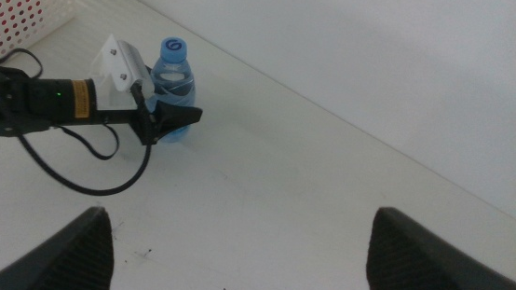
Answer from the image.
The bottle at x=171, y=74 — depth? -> 51 cm
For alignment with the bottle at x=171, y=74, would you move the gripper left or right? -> left
